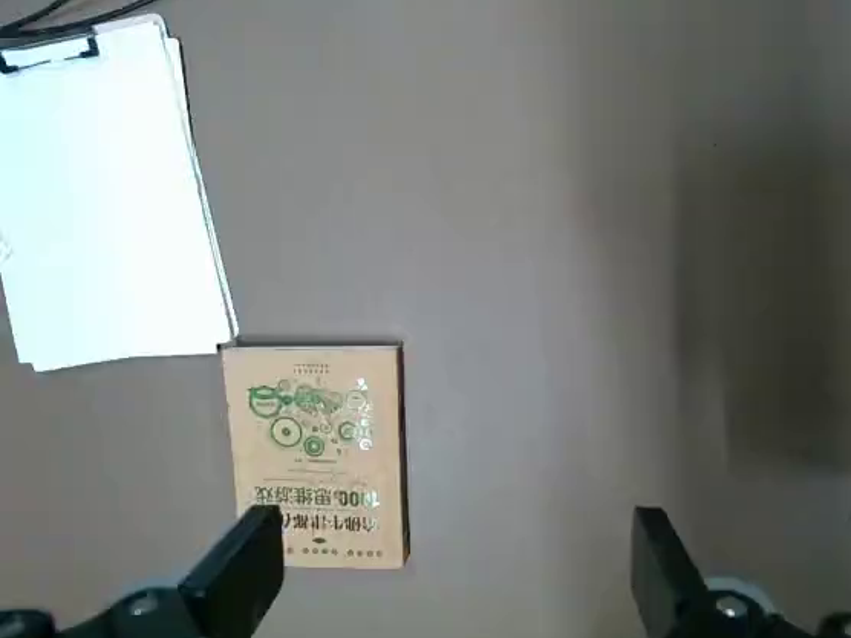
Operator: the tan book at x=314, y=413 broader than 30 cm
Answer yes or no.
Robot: no
